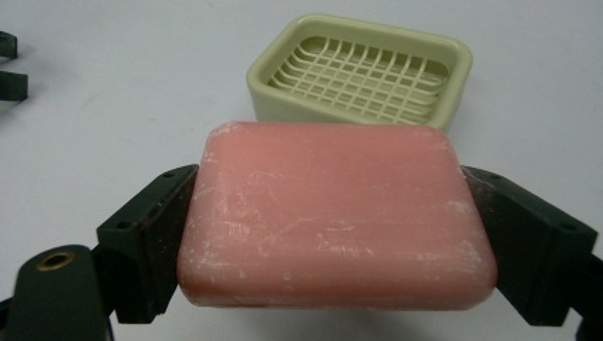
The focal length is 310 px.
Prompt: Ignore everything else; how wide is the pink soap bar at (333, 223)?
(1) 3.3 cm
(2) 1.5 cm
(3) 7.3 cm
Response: 3

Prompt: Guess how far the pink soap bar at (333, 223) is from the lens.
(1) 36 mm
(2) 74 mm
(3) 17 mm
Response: 2

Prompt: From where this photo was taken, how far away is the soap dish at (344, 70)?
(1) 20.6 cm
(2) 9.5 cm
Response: 1

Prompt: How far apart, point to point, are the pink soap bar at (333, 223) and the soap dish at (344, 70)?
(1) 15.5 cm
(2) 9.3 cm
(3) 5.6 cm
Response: 1

